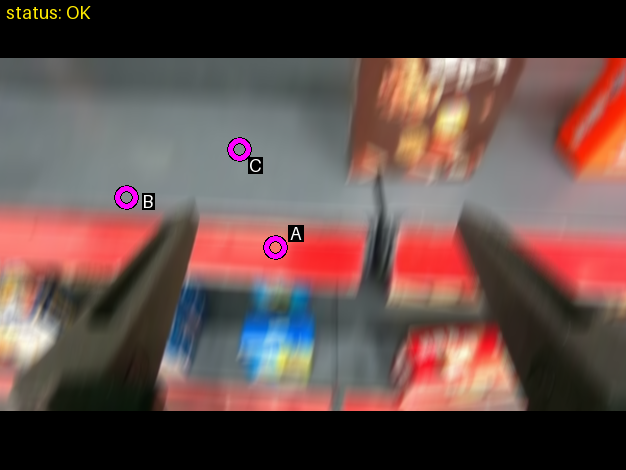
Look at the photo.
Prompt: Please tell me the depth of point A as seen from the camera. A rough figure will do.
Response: It's about 9 inches away.

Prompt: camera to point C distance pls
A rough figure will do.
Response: Somewhere near 10 inches.

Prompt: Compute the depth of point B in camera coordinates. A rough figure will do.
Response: 9 inches from the camera.

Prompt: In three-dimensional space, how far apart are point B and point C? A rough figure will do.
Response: Estimated: 3 inches.

